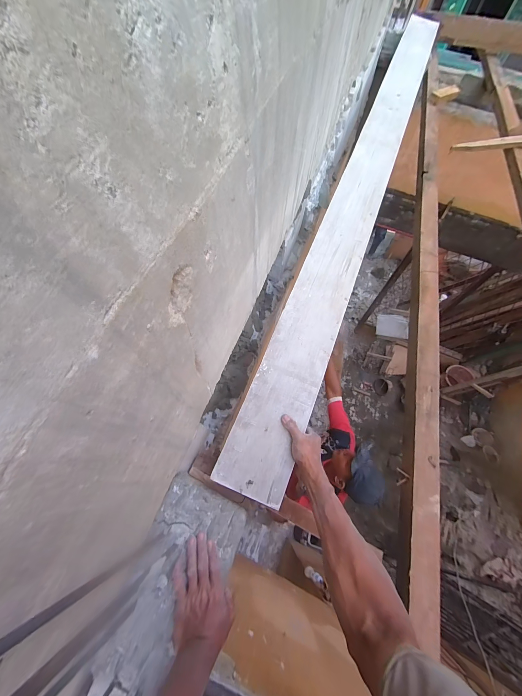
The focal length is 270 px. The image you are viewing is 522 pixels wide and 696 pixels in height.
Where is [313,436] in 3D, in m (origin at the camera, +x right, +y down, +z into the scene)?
(0.111, 0.189, 0.572)

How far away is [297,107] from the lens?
0.45 m

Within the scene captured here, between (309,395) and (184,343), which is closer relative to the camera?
(184,343)

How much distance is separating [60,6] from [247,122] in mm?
212

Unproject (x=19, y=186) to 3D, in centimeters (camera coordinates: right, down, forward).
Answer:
(-11.1, -7.4, 12.4)

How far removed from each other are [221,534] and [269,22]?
0.74 meters

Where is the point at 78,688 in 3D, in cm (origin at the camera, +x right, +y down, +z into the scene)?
(-28.1, 52.5, 41.4)

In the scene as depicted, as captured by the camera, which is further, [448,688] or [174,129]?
[448,688]

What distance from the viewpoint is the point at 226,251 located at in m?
0.36

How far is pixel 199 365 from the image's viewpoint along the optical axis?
0.42 metres

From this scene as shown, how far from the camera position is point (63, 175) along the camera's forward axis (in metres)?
0.14

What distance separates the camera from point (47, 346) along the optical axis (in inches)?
6.13

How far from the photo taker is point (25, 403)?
152mm

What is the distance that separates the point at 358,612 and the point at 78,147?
54.6 cm

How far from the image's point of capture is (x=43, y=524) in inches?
7.90

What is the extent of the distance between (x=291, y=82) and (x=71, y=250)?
1.353 ft

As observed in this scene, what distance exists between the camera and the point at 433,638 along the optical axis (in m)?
0.50

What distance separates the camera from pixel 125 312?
0.20 m

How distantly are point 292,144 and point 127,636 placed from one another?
905mm

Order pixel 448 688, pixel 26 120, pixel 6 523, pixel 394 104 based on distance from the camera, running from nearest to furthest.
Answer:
1. pixel 26 120
2. pixel 6 523
3. pixel 448 688
4. pixel 394 104

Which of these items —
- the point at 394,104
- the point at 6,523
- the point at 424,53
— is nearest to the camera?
the point at 6,523

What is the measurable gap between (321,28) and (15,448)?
66.2cm

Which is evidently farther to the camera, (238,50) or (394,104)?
(394,104)
